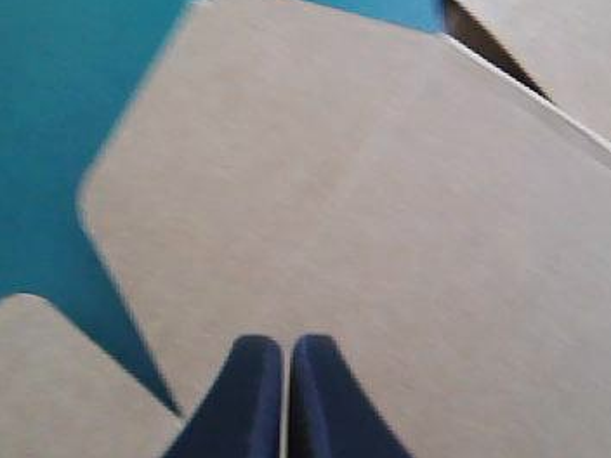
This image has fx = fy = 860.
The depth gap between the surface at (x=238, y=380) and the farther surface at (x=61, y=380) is 281 mm.
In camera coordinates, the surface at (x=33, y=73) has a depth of 445 mm.
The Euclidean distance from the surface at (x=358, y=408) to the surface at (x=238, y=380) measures 15 mm.
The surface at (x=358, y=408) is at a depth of 98 mm.
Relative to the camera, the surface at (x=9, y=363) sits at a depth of 393 mm.
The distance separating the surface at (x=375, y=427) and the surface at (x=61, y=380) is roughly 315 mm.
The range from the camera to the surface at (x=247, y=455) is 88 mm.
